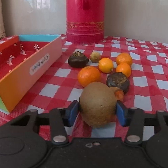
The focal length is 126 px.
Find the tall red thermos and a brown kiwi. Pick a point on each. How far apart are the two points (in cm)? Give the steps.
Tall red thermos: at (84, 1), depth ≈ 33.7 cm
Brown kiwi: at (97, 103), depth ≈ 12.1 cm
Offset across the image ≈ 25.2 cm
Depth offset = 33.7 − 12.1 = 21.6 cm
Total distance = √(offset across the image² + depth offset²) = √(25.2² + 21.6²) = 33.2 cm
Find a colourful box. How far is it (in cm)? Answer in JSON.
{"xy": [21, 80], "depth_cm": 18.3}
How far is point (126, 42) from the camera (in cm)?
45.3
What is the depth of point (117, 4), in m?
0.477
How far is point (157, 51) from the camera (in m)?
0.403
